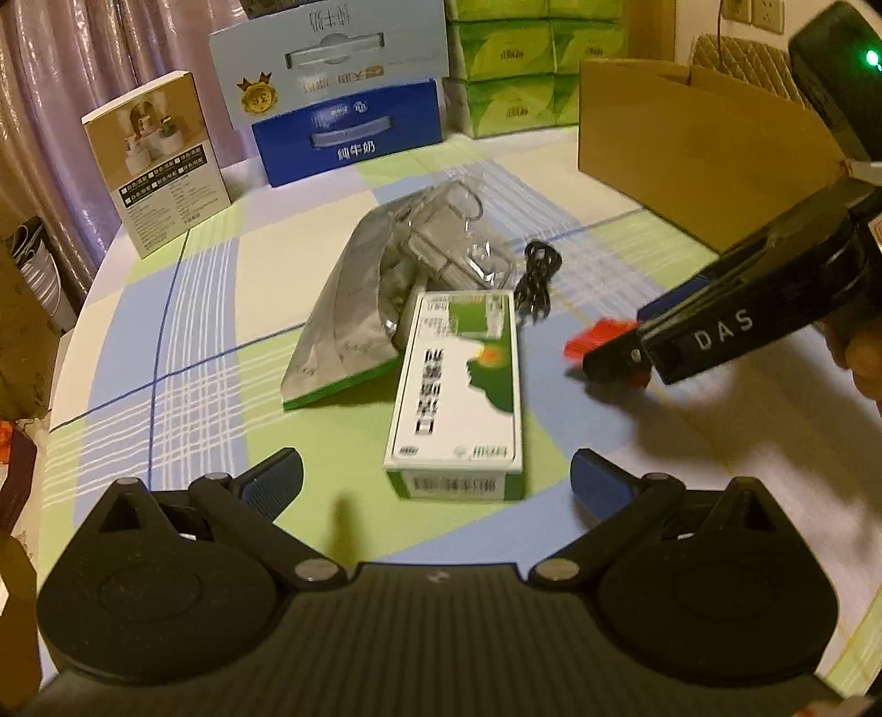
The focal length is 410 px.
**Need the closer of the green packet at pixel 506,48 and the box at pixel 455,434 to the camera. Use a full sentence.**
The green packet at pixel 506,48 and the box at pixel 455,434 differ in depth, and the closer of them is the box.

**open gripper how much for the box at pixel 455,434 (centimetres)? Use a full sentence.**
The real width of the box at pixel 455,434 is roughly 5.5 centimetres.

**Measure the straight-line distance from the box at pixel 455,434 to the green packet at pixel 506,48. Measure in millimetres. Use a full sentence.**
The distance separating the box at pixel 455,434 and the green packet at pixel 506,48 is roughly 483 millimetres.

